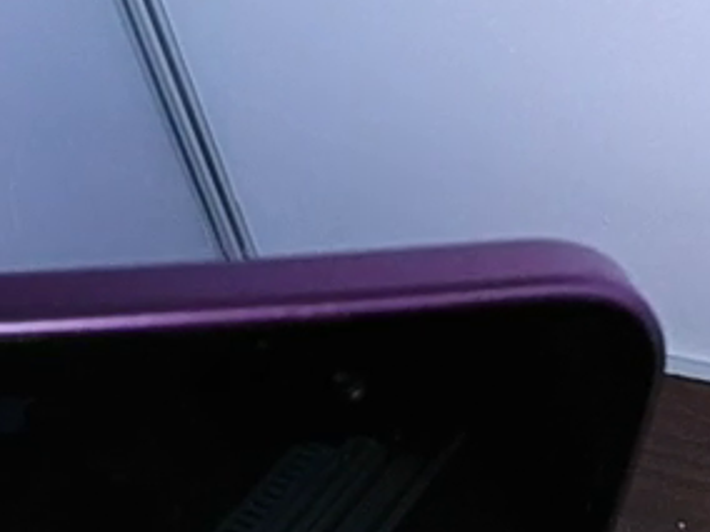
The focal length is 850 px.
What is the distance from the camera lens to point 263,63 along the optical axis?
75.4 cm

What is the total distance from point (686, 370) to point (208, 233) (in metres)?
0.523

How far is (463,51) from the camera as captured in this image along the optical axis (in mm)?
625

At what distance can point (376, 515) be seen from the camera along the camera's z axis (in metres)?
0.072

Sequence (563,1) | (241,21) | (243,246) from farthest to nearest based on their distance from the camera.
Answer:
(243,246)
(241,21)
(563,1)

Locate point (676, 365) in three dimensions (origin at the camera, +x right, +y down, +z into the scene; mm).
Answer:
(264, 83, 660)

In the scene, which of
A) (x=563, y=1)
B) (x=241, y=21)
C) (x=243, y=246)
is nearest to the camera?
(x=563, y=1)

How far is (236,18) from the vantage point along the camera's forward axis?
2.430ft

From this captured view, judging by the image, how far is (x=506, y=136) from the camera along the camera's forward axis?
64.9 cm

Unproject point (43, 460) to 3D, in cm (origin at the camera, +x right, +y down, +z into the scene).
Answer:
(-2.5, 1.6, 6.3)

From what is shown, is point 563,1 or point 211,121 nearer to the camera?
point 563,1

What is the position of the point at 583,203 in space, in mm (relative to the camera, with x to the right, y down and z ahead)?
(177, -47, 641)

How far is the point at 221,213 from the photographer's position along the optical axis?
0.906 meters

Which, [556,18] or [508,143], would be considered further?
[508,143]

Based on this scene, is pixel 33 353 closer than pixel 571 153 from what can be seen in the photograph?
Yes

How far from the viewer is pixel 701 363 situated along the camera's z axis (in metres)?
0.653

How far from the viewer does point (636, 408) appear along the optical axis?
69 mm

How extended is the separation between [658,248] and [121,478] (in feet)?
2.012

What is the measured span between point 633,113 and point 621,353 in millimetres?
548

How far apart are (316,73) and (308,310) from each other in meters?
0.686

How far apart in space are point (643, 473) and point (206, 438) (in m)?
0.576

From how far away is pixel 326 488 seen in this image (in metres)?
0.069

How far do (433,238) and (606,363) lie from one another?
27.38 inches
